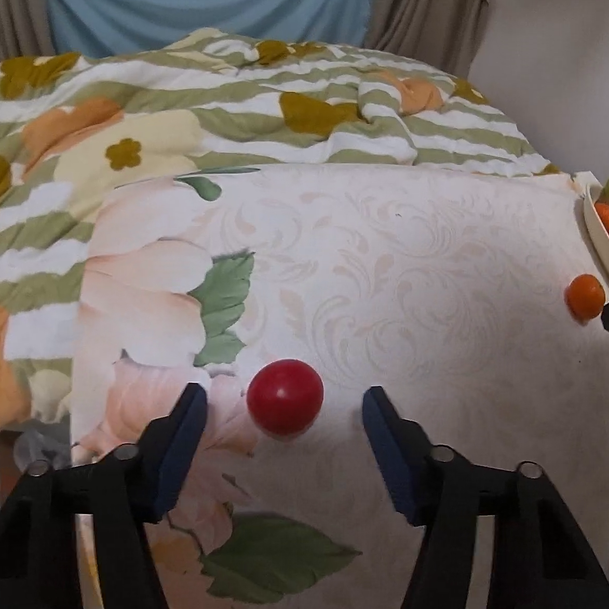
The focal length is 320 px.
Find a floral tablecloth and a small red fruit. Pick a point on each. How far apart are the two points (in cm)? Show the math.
Floral tablecloth: at (391, 282), depth ≈ 18.0 cm
Small red fruit: at (285, 396), depth ≈ 12.3 cm
Difference across the image ≈ 8.0 cm
Depth difference = 18.0 - 12.3 = 5.7 cm
Straight-line distance = √(difference across the image² + depth difference²) = √(8.0² + 5.7²) = 9.8 cm
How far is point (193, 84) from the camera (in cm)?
56.8
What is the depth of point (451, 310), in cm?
17.4
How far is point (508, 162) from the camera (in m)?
0.55
